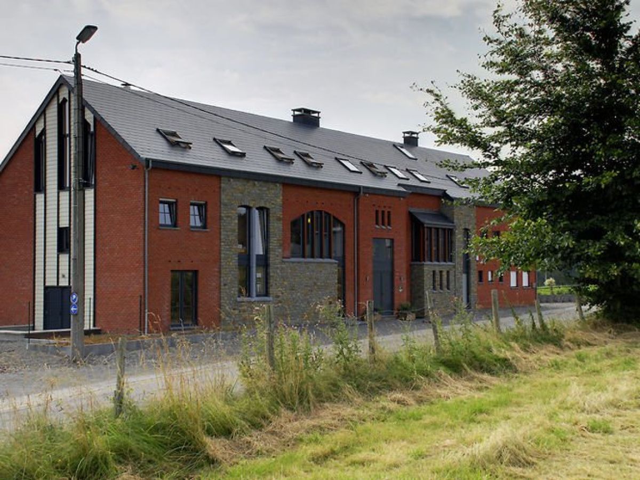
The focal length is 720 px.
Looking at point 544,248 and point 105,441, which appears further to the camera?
point 544,248

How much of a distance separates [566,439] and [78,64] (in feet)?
44.1

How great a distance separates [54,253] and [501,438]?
21.5m

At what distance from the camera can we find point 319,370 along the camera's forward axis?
9367mm

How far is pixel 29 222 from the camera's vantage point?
2638 cm

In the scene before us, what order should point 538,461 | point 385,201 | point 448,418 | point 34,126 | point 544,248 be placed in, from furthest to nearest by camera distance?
1. point 385,201
2. point 34,126
3. point 544,248
4. point 448,418
5. point 538,461

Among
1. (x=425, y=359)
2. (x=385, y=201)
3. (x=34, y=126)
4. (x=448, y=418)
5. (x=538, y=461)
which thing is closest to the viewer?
(x=538, y=461)

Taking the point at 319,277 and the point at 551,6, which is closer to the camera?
the point at 551,6

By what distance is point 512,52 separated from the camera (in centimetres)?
1744

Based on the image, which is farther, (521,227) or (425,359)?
(521,227)

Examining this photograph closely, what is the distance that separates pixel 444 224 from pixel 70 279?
1788 cm

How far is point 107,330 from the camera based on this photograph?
2248 centimetres

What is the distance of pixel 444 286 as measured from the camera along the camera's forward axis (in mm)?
34406

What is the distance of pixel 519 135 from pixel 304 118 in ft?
61.8

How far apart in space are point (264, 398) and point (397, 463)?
7.37ft

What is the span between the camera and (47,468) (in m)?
6.21

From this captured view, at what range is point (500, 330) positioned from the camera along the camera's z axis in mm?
13781

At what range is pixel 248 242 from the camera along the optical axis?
25.5 metres

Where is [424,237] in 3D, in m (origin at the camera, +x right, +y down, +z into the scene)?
(4.87, -0.14, 33.44)

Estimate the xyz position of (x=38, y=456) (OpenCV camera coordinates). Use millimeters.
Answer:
(-2498, 1917, 6344)

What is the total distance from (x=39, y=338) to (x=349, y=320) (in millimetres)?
12311

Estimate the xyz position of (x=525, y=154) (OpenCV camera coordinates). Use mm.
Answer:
(5000, -2087, 17453)

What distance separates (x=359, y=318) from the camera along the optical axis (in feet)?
95.4
